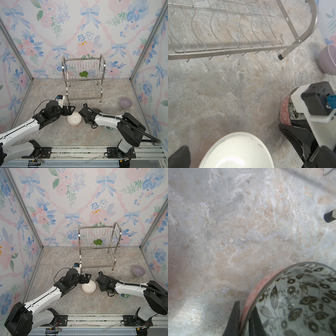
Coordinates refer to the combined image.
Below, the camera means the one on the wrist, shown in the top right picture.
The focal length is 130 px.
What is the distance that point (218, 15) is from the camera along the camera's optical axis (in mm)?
334

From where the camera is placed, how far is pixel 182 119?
0.223 m

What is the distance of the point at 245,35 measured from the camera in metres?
0.359

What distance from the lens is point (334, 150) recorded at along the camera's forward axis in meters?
0.184

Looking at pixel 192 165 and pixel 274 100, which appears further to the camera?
pixel 274 100

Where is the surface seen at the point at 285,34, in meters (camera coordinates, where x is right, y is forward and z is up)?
(0.121, 0.468, 0.167)

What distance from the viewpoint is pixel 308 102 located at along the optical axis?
0.552ft

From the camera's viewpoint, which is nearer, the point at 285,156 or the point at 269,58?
the point at 285,156

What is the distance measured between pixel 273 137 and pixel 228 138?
0.449 ft

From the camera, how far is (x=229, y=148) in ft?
0.734

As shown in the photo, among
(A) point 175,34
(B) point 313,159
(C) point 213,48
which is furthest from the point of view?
(C) point 213,48

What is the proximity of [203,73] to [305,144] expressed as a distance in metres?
0.215

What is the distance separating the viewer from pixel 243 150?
0.229 meters

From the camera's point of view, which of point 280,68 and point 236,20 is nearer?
point 236,20

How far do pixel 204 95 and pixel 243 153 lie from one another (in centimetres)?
11.8

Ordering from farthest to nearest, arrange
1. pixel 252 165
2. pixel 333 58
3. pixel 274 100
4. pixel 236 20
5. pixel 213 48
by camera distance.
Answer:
pixel 333 58, pixel 236 20, pixel 274 100, pixel 213 48, pixel 252 165

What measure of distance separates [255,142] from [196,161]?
0.094m

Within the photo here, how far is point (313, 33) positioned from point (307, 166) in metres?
0.543

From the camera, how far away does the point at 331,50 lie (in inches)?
19.87

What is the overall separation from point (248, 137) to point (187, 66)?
163 millimetres

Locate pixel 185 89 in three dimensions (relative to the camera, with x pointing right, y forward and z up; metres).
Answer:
(-0.116, 0.239, -0.009)

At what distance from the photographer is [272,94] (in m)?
0.340

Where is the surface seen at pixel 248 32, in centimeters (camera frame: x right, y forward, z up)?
(-0.8, 37.2, 13.7)
